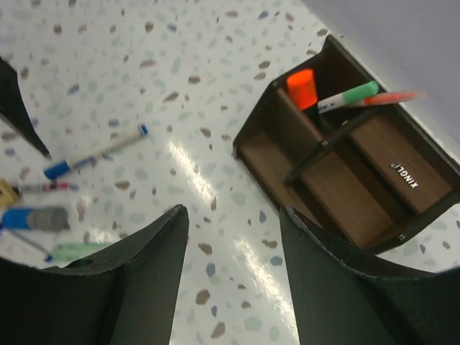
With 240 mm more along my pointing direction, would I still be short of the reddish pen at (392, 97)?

no

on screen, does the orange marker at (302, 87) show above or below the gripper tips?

above

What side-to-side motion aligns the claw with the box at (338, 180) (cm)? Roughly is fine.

11 cm to the right

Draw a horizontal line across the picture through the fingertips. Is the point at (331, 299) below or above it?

below

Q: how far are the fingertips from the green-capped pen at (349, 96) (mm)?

about 187 mm

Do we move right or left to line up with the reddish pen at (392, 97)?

right

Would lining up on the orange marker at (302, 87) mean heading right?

yes

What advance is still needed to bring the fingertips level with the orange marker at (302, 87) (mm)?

about 157 mm

